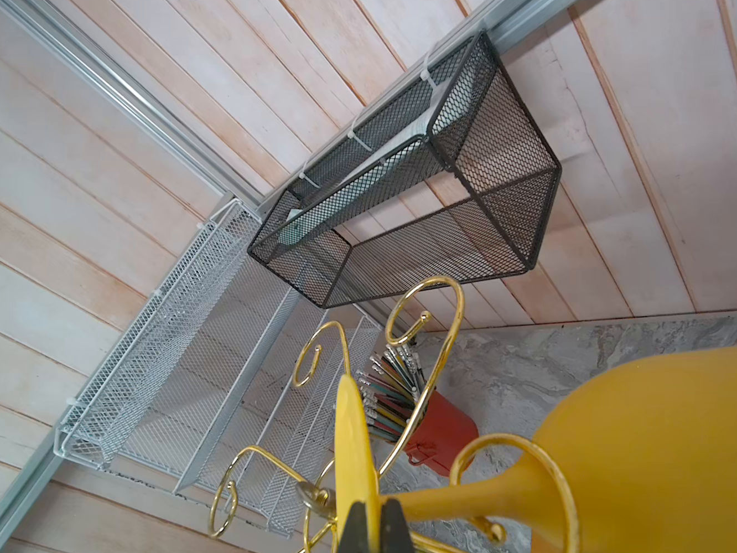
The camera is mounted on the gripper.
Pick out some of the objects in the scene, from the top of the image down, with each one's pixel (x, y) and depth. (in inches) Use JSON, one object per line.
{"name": "white wire basket", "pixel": [201, 376], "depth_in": 22.7}
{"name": "red cup", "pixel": [444, 430], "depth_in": 19.4}

